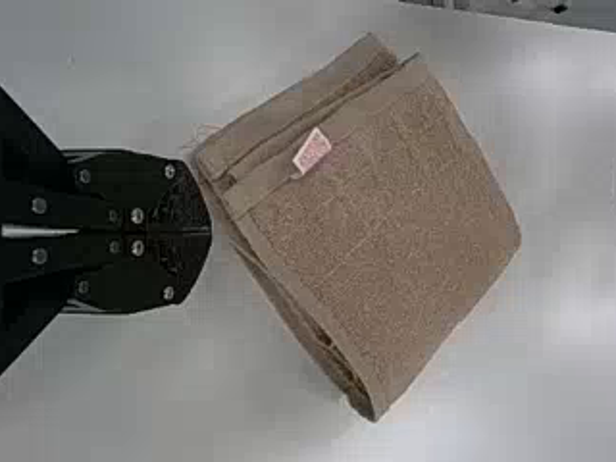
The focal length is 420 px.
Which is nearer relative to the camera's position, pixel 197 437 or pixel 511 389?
pixel 197 437

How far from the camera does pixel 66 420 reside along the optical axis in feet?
0.667

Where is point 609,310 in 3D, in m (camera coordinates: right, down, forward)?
(0.383, 0.102, 0.493)

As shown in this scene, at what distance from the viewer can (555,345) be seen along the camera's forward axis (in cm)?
42.1

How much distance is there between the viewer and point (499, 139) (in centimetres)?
39.6

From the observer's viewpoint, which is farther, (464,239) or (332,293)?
(464,239)

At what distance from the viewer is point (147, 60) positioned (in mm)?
234

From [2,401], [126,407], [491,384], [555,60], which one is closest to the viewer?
[2,401]

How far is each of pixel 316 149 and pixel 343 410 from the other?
0.174m

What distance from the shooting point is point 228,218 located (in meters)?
0.236

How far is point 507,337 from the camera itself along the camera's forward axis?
37.8 cm

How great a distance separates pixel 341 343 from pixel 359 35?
0.226m

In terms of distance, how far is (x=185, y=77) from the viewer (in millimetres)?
244

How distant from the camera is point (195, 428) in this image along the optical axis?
0.232 m

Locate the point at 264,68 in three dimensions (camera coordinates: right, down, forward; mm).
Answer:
(-27, -104, 270)

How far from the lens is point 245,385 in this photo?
247mm

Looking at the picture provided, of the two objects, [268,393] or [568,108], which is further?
[568,108]

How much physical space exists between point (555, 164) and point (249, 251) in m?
0.389

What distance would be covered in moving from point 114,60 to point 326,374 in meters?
0.219

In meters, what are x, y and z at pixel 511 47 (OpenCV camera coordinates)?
(0.215, -0.195, 0.420)

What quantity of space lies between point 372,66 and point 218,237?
170 mm

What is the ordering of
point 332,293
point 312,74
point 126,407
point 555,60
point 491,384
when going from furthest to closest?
point 555,60 > point 491,384 > point 312,74 > point 332,293 > point 126,407

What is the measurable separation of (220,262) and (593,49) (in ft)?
1.917
